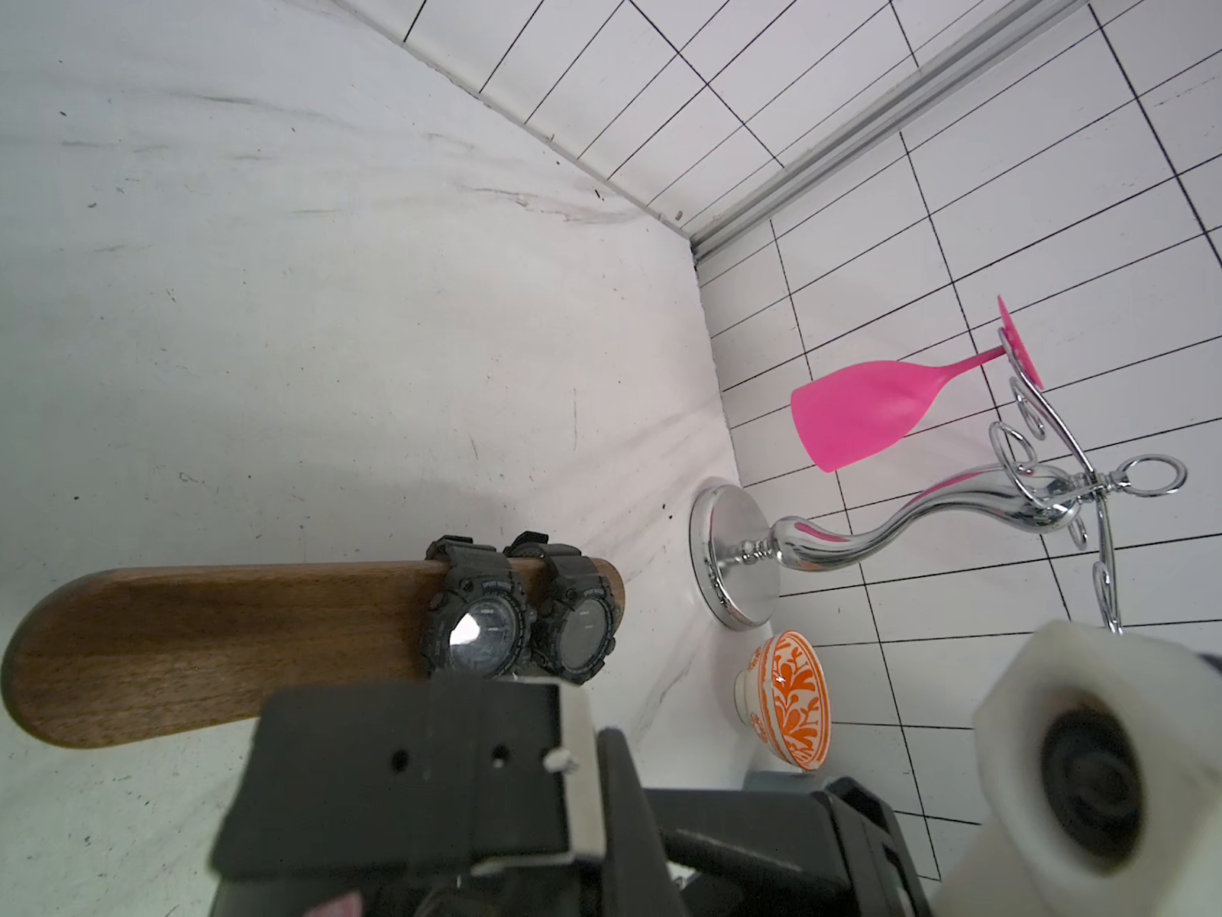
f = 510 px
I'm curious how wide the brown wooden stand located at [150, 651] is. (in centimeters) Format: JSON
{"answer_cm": 5.0}
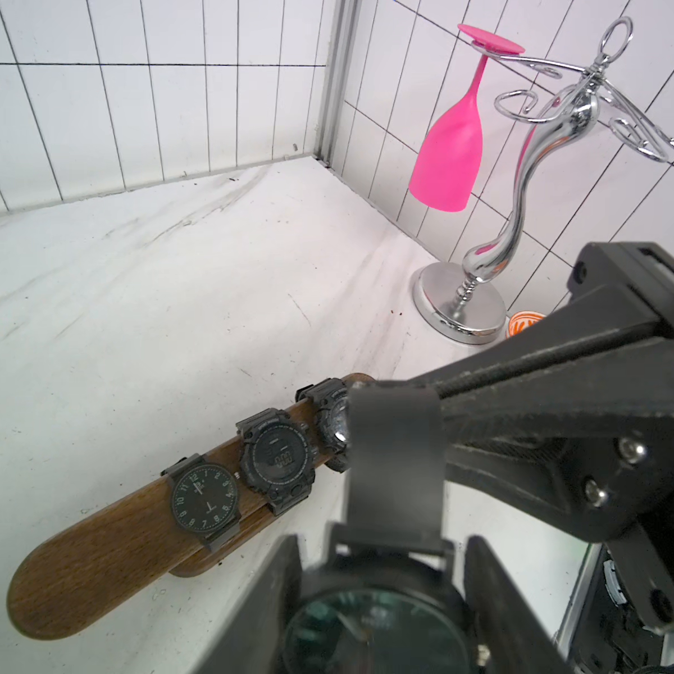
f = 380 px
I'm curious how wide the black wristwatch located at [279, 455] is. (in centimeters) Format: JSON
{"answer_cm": 4.9}
